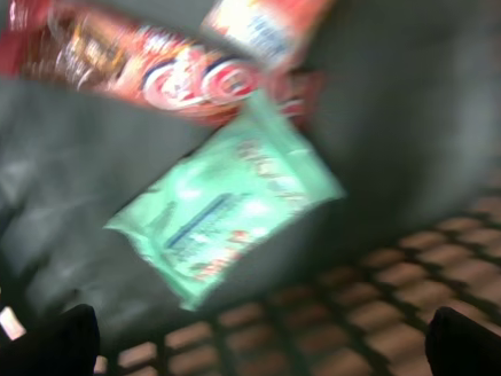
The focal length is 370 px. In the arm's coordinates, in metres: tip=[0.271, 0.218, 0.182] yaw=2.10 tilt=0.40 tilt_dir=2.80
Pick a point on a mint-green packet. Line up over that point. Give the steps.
Mint-green packet: at (224, 201)
Where the gripper would land: (189, 207)
Offset right in the image ≈ 0.020 m
Offset up in the image ≈ 0.003 m
Image right, in the arm's axes = (cos(yaw), sin(yaw)) = (cos(2.10), sin(2.10)) = (-0.505, 0.863)
Image up, in the arm's axes = (-sin(yaw), cos(yaw)) = (-0.863, -0.505)
Move = offset right × image right + offset up × image up = 0.020 × (-0.505, 0.863) + 0.003 × (-0.863, -0.505) = (-0.013, 0.016) m
New position = tip + move = (0.271, 0.218) + (-0.013, 0.016) = (0.258, 0.234) m
Distance to move = √((-0.013)² + 0.016²) = 0.021 m
Lined up already (within 0.02 m)? 0.021 ≥ 0.02, so no
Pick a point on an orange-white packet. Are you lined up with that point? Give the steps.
Orange-white packet: at (269, 17)
Where the gripper would land: (189, 207)
Offset right in the image ≈ 0.051 m
Offset up in the image ≈ 0.111 m
Image right, in the arm's axes = (cos(yaw), sin(yaw)) = (cos(2.10), sin(2.10)) = (-0.505, 0.863)
Image up, in the arm's axes = (-sin(yaw), cos(yaw)) = (-0.863, -0.505)
Move = offset right × image right + offset up × image up = 0.051 × (-0.505, 0.863) + 0.111 × (-0.863, -0.505) = (-0.122, -0.012) m
New position = tip + move = (0.271, 0.218) + (-0.122, -0.012) = (0.149, 0.206) m
Distance to move = √((-0.122)² + (-0.012)²) = 0.123 m
Lined up (within 0.02 m)? 0.123 ≥ 0.02, so no
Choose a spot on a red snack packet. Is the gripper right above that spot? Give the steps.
Red snack packet: at (120, 57)
Where the gripper would land: (189, 207)
Offset right in the image ≈ -0.034 m
Offset up in the image ≈ 0.085 m
Image right, in the arm's axes = (cos(yaw), sin(yaw)) = (cos(2.10), sin(2.10)) = (-0.505, 0.863)
Image up, in the arm's axes = (-sin(yaw), cos(yaw)) = (-0.863, -0.505)
Move = offset right × image right + offset up × image up = -0.034 × (-0.505, 0.863) + 0.085 × (-0.863, -0.505) = (-0.056, -0.072) m
New position = tip + move = (0.271, 0.218) + (-0.056, -0.072) = (0.215, 0.146) m
Distance to move = √((-0.056)² + (-0.072)²) = 0.091 m
Lined up (within 0.02 m)? 0.091 ≥ 0.02, so no
